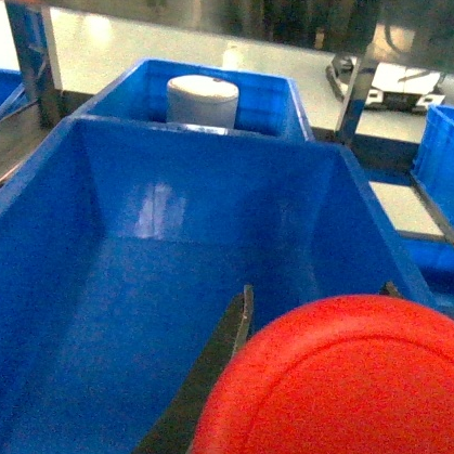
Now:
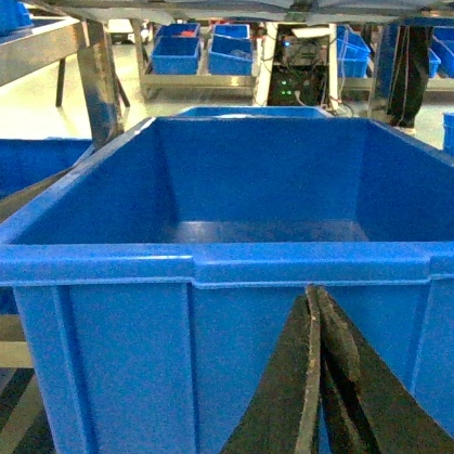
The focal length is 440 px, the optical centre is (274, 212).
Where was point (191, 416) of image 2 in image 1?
out of view
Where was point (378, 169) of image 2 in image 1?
[343, 221]
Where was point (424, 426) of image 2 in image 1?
on the gripper
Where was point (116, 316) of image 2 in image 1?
out of view
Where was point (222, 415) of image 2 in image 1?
out of view
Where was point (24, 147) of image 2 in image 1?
out of view
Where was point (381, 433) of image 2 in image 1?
on the gripper
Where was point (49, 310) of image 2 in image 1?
out of view
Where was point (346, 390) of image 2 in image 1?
on the gripper
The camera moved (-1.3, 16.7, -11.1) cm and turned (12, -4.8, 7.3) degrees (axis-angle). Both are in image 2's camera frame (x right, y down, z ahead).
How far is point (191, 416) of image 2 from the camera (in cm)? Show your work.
Match in image 1: out of view, so can't triangulate
Estimated depth ≈ 25.5 cm
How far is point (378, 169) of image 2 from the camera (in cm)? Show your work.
Match in image 1: (343, 221)
Lens distortion: small
With the camera's turn undone = (343, 221) rotated by (-12, 4.8, -7.3) degrees = (390, 304)
Disparity in y = 304 - 169 = 135 px
Pixels from centre = 304 - 212 = 92 px
Depth = (focal length × move down - pixels from centre × move ahead) / disparity = (440 × 16.7 - 92 × (-11.1)) / 135 = (7348 - (-1021.2)) / 135 = 8369.2 / 135 = 62.0 cm
